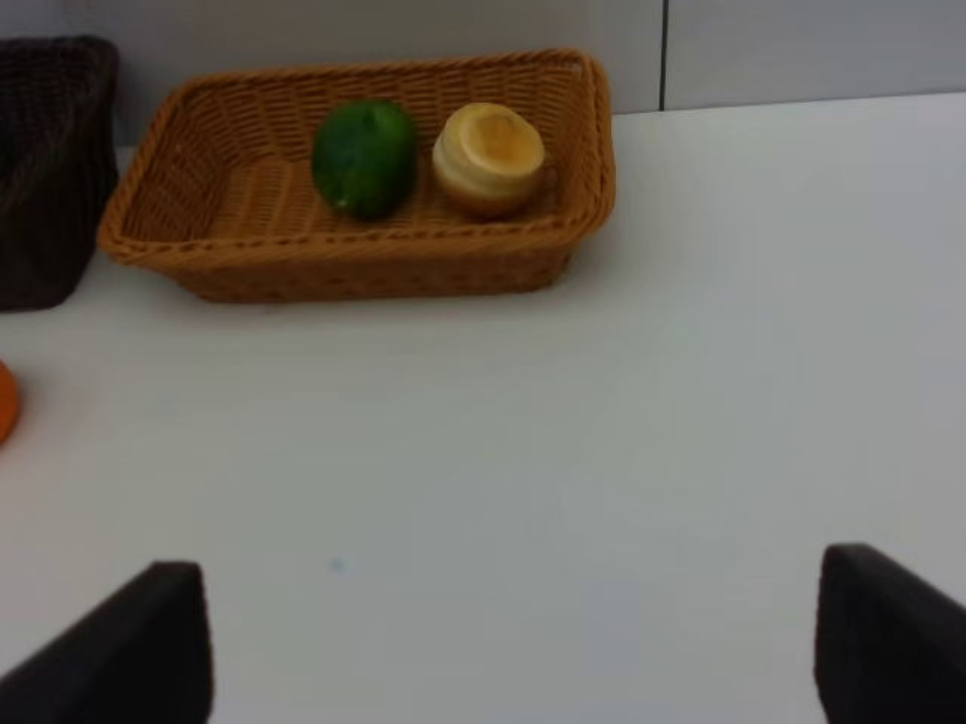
The tan basket located at [361, 258] length? Use centimetres. Leave out the unit. 29.2
